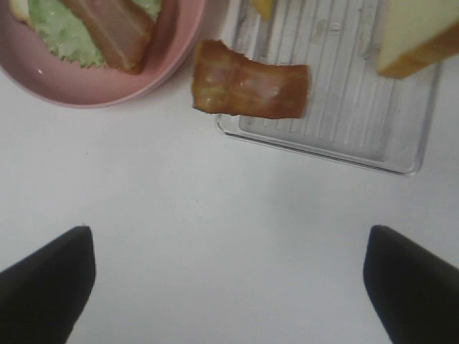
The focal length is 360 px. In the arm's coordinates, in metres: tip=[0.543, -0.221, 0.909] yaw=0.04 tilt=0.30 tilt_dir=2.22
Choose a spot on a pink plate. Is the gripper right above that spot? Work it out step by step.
Pink plate: pixel (58, 82)
Where the gripper would land: (261, 173)
Error right in the picture ≈ -0.174 m
Error up in the picture ≈ 0.073 m
Picture right, in the arm's axes = (cos(yaw), sin(yaw)) = (cos(0.04), sin(0.04)) = (0.999, 0.040)
Picture up, in the arm's axes = (-sin(yaw), cos(yaw)) = (-0.040, 0.999)
Move = error right * picture right + error up * picture up = -0.174 * (0.999, 0.040) + 0.073 * (-0.040, 0.999) = (-0.177, 0.066) m
New position = tip + move = (0.543, -0.221) + (-0.177, 0.066) = (0.366, -0.155) m
Distance to move = sqrt((-0.177)^2 + 0.066^2) = 0.189 m
Lined up (within 0.02 m)? 0.189 >= 0.02, so no
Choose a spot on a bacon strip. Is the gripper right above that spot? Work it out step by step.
Bacon strip: pixel (232, 84)
Where the gripper would land: (261, 173)
Error right in the picture ≈ -0.018 m
Error up in the picture ≈ 0.067 m
Picture right, in the arm's axes = (cos(yaw), sin(yaw)) = (cos(0.04), sin(0.04)) = (0.999, 0.040)
Picture up, in the arm's axes = (-sin(yaw), cos(yaw)) = (-0.040, 0.999)
Move = error right * picture right + error up * picture up = -0.018 * (0.999, 0.040) + 0.067 * (-0.040, 0.999) = (-0.021, 0.066) m
New position = tip + move = (0.543, -0.221) + (-0.021, 0.066) = (0.522, -0.155) m
Distance to move = sqrt((-0.021)^2 + 0.066^2) = 0.069 m
Lined up (within 0.02 m)? 0.069 >= 0.02, so no
